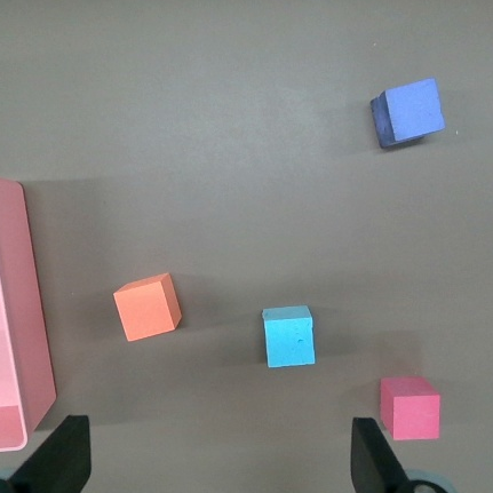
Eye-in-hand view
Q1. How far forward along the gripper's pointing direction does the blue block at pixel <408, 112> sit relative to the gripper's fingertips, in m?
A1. 0.354 m.

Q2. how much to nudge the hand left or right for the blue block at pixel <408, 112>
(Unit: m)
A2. Right 0.189 m.

